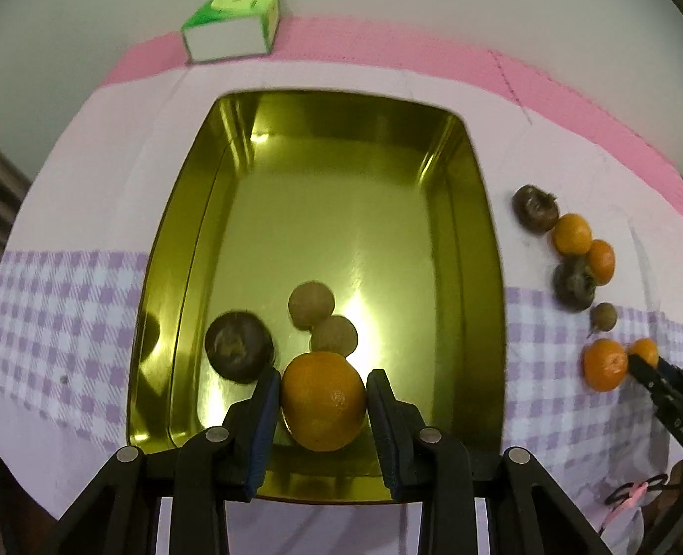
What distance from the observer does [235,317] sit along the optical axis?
145 millimetres

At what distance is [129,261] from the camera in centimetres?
17.2

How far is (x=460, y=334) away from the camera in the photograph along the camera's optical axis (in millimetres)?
175

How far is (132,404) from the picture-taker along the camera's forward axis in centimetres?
10.4

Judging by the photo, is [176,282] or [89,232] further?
[89,232]

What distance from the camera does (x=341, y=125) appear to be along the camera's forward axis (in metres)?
0.207

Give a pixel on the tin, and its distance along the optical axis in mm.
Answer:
[182,239], 158 mm

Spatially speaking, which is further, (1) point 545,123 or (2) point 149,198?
(1) point 545,123

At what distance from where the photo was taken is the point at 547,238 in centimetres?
21.1

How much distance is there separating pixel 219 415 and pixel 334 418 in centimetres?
8.5

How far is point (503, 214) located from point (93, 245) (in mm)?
320

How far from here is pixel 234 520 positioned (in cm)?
12.6

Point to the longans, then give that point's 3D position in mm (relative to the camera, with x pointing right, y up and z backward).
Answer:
[311, 304], at (-15, -14, -156)

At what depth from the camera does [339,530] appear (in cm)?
12.9

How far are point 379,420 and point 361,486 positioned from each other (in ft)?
0.257

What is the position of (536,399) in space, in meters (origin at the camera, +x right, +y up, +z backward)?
(0.136, -0.080, -0.165)

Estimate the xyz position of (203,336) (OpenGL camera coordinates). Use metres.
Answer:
(-0.080, -0.034, -0.162)

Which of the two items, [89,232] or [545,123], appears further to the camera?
[545,123]

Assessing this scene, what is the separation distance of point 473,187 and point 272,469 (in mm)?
202
